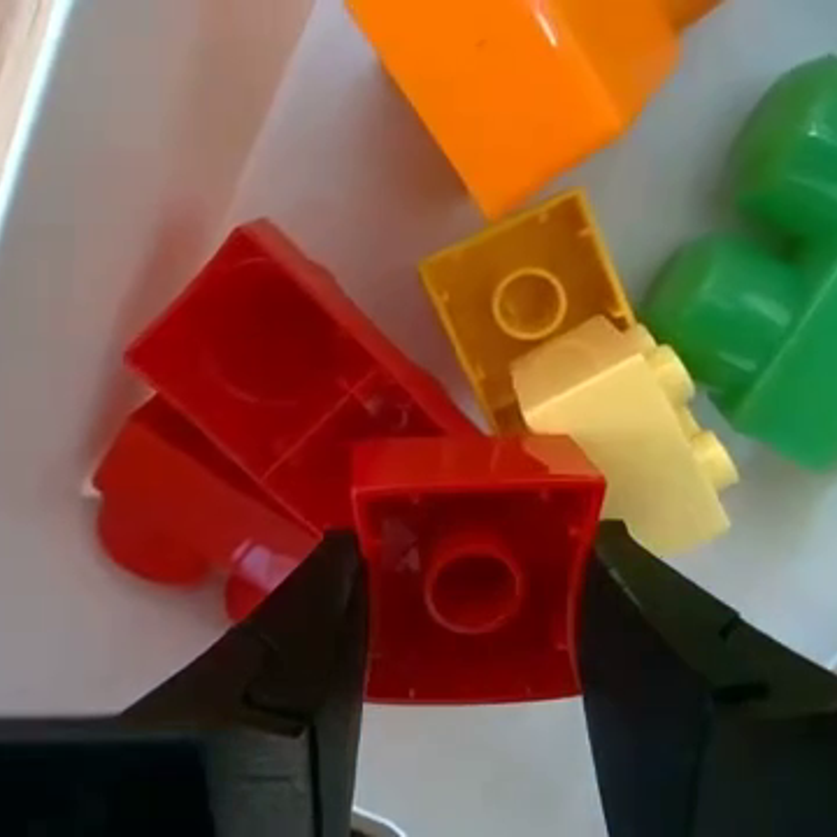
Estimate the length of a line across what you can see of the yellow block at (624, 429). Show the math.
Physical span ≈ 4.0 cm
Edges: (569, 330), (690, 548)
Span in the image = √((690 − 569)² + (548 − 330)²) = 249 px
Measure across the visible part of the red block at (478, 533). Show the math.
Physical span ≈ 3.5 cm
Edges: (478, 438), (478, 700)
Span in the image = 700 − 438 = 262 px
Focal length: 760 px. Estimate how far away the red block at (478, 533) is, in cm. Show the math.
Depth = focal length × physical span ÷ span in the image = 760 × 3.5 ÷ 262 = 10.2 cm
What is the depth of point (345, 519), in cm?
12.6
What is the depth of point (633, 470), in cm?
11.4
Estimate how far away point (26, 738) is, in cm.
3.5
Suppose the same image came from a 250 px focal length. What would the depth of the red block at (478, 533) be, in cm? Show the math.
Depth = focal length × physical span ÷ span in the image = 250 × 3.5 ÷ 262 = 3.3 cm
